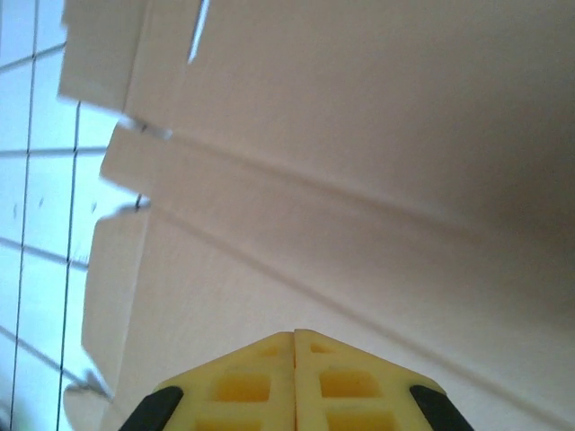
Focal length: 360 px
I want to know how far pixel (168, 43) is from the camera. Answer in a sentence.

It's roughly 24.8 cm from the lens.

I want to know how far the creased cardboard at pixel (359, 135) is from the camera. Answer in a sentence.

It's roughly 16.7 cm from the lens.

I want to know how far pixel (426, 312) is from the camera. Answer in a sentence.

It's roughly 14.7 cm from the lens.

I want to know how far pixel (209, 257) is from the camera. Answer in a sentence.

It's roughly 21.7 cm from the lens.

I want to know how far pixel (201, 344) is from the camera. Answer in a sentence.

It's roughly 21.7 cm from the lens.

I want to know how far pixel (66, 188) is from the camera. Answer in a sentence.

It's roughly 32.3 cm from the lens.

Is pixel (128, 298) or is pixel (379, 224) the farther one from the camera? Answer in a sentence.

It would be pixel (128, 298).

